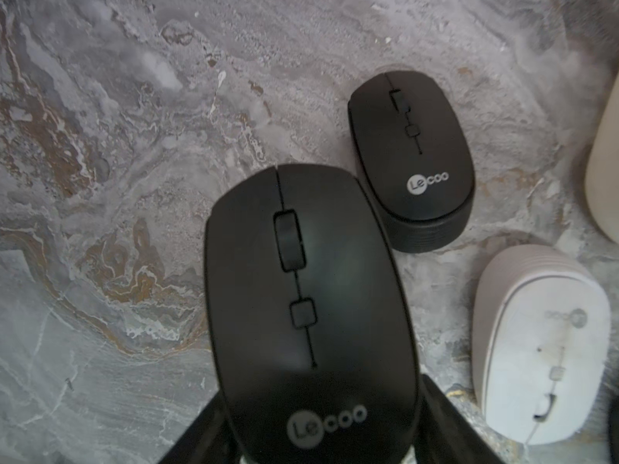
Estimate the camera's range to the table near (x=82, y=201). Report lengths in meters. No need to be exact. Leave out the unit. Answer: 0.17
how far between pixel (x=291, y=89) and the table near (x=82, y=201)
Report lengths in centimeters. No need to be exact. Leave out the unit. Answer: 14
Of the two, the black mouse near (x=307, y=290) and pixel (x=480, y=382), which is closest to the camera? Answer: black mouse near (x=307, y=290)
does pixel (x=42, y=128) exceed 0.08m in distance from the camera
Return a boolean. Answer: true
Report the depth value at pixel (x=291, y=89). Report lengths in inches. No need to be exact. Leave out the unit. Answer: 6
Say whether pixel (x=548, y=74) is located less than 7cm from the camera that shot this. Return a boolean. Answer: false
